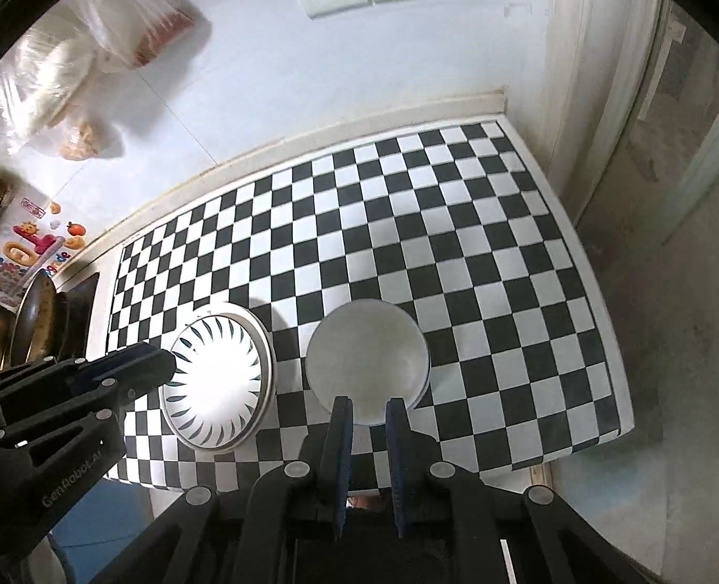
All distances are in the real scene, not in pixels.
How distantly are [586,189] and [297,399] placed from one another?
61.8 centimetres

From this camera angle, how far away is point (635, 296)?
1.480ft

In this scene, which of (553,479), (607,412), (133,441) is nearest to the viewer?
(607,412)

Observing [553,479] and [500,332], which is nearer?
[500,332]

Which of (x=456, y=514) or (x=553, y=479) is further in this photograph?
(x=553, y=479)

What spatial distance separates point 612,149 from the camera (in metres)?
0.384

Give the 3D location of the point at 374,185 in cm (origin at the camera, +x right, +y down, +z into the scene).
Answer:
(2.4, -17.5, 51.1)

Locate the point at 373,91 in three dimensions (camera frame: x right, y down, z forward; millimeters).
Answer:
(22, -369, 509)

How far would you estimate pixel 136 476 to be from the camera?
16.65 inches

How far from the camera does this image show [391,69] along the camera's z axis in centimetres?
47.0

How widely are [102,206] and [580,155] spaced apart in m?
1.044

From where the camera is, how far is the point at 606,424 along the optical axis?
29.4cm

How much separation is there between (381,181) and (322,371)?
333 mm

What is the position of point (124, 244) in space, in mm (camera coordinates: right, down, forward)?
(-620, -141, 684)

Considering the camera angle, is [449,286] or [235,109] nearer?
[449,286]

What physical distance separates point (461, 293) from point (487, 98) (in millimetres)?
409

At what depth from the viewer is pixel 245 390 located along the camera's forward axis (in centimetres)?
41.3

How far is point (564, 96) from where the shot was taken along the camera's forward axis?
16.14 inches

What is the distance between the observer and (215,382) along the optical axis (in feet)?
1.433

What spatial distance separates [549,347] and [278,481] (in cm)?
38.5

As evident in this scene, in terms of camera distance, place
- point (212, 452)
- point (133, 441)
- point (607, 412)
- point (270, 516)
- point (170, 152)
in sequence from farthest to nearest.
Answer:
point (170, 152) > point (133, 441) > point (212, 452) > point (607, 412) > point (270, 516)

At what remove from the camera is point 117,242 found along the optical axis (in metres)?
0.697

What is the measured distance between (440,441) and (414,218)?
31.2 centimetres
